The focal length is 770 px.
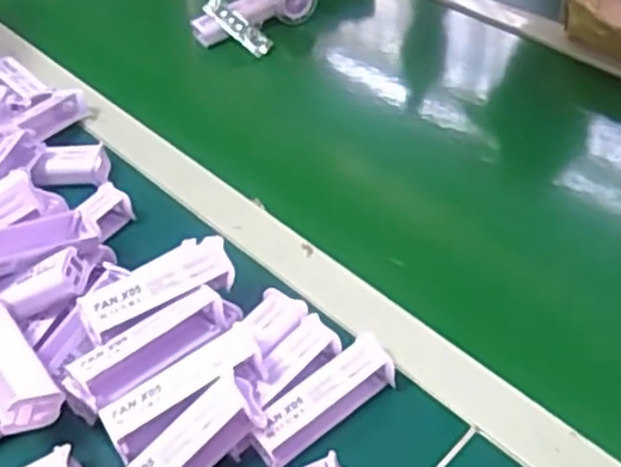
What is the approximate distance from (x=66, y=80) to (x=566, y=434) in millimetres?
605

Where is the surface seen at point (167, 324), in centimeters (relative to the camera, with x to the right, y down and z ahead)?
(-9.1, 5.7, 52.6)

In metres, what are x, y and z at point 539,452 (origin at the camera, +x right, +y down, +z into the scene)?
(0.146, 0.138, 0.494)

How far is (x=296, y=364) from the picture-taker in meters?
0.528

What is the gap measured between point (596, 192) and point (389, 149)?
67.1 cm

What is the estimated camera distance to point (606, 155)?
216.7 centimetres

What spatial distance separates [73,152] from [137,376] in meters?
0.275

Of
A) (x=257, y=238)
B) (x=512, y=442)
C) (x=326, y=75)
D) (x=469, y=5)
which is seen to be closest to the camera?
(x=512, y=442)

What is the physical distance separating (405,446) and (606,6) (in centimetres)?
62.4

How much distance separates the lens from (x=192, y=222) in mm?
671

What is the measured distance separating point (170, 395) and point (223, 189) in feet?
0.789

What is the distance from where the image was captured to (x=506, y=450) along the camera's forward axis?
0.500 metres

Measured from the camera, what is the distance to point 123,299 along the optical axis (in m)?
0.526

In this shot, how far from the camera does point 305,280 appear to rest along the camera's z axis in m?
0.628

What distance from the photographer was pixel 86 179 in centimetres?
70.8

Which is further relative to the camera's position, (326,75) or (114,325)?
(326,75)

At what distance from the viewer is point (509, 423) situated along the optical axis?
0.513 metres

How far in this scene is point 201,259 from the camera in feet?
1.800

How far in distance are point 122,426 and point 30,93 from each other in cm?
42.0

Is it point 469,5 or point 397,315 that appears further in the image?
point 469,5

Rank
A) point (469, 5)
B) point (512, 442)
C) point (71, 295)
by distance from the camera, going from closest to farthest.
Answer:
point (512, 442)
point (71, 295)
point (469, 5)

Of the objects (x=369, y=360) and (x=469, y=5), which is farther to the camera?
(x=469, y=5)

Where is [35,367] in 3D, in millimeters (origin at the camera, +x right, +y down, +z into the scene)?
(-172, 82, 524)
